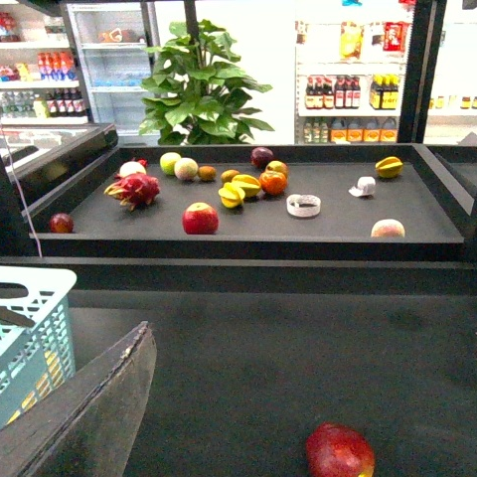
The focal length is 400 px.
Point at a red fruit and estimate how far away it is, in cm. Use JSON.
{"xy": [340, 452], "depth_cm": 47.0}
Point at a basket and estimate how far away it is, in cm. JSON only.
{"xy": [16, 339], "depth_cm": 47.2}
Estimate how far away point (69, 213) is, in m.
1.178
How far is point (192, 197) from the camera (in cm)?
125.0
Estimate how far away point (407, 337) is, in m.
0.710
